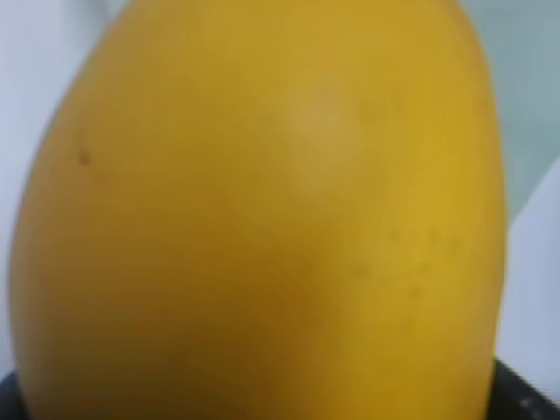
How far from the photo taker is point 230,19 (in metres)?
0.07

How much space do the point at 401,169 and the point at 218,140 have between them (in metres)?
0.02

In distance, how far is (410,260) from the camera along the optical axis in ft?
0.25

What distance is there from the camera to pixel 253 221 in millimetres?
72

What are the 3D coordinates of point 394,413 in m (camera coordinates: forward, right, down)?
(0.079, 0.012, 0.022)

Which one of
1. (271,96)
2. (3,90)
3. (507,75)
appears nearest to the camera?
(271,96)

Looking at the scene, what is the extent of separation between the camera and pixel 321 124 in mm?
72

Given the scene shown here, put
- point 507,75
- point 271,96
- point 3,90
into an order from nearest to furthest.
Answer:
1. point 271,96
2. point 3,90
3. point 507,75

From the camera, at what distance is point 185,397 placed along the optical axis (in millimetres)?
76

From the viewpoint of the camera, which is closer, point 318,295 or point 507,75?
point 318,295

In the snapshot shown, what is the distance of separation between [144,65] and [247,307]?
0.091 ft

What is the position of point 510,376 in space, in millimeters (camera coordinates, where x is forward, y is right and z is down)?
(107, 33, 24)

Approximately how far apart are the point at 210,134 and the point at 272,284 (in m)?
0.02

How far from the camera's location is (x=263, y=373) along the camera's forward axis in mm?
74

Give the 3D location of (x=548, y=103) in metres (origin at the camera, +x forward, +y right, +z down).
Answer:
(0.333, 0.121, -0.048)

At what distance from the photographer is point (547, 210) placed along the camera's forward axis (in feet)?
1.22

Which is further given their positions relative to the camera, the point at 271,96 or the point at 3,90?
the point at 3,90

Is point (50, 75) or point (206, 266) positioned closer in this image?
point (206, 266)

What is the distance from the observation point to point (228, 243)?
0.237ft

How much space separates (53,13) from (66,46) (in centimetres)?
1.4

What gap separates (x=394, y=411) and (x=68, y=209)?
4.2 cm

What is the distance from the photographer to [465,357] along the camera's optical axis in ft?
0.28
